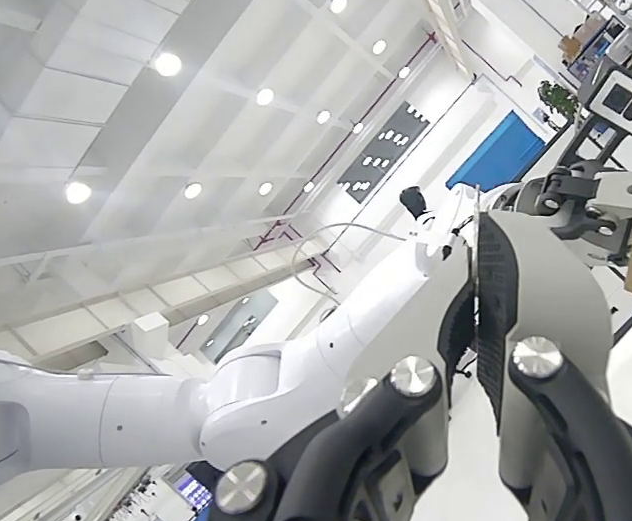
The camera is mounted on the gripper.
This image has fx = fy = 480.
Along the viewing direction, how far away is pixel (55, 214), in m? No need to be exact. 4.52m from the camera.
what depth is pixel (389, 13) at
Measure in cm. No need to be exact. The depth is 581cm.
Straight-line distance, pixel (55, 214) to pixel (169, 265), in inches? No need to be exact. Roughly 71in in a straight line.
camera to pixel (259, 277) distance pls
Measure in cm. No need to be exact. About 671cm from the camera.
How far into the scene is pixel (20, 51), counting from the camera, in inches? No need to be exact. Around 132in.
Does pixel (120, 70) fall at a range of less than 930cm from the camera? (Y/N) Y
